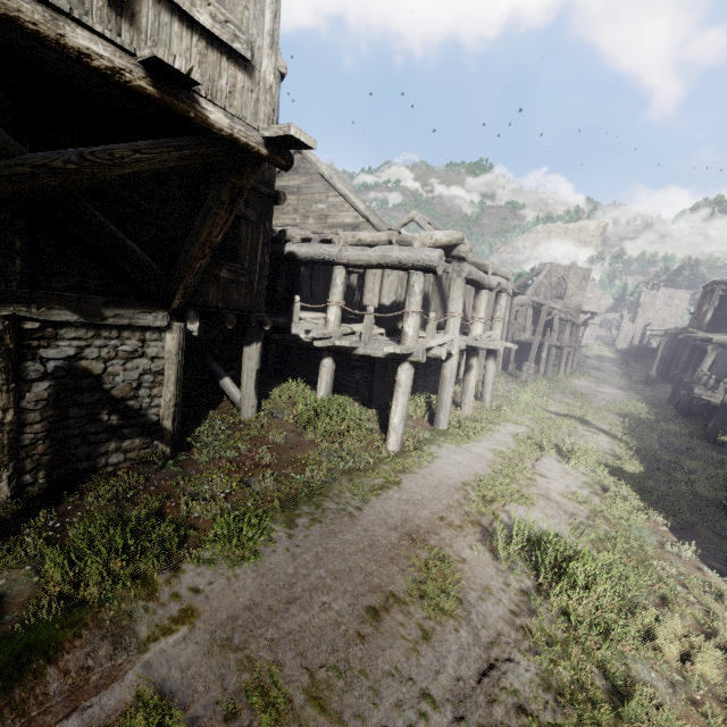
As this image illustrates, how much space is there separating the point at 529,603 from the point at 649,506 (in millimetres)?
5623

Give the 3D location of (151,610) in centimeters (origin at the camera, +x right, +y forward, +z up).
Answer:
(-228, 392, -266)

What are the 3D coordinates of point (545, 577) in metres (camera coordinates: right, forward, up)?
(2.57, 5.12, -3.02)

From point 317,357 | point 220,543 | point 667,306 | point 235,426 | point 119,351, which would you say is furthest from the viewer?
point 667,306

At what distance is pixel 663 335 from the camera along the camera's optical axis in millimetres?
52219

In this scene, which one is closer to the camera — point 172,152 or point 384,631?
point 384,631

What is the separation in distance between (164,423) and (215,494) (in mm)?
1879

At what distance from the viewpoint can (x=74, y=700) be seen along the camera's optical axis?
9.95ft

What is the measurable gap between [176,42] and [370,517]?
263 inches

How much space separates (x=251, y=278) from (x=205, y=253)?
2407 millimetres

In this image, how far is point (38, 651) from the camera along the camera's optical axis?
11.2 feet

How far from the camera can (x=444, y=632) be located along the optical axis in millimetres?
4137

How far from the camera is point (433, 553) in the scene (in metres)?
5.35

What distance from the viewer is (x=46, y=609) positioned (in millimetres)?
3936

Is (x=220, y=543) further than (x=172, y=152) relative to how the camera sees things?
Yes

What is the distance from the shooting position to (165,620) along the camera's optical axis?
3805 mm

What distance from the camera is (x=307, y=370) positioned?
533 inches

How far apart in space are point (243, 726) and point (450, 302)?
9551mm

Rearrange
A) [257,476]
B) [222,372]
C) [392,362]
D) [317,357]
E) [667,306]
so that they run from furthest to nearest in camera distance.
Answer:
[667,306] > [317,357] > [392,362] > [222,372] > [257,476]

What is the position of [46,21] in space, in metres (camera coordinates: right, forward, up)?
(-2.63, 3.01, 2.84)

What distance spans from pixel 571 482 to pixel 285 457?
6521mm

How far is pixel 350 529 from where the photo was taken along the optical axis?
5.56m

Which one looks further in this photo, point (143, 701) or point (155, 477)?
point (155, 477)
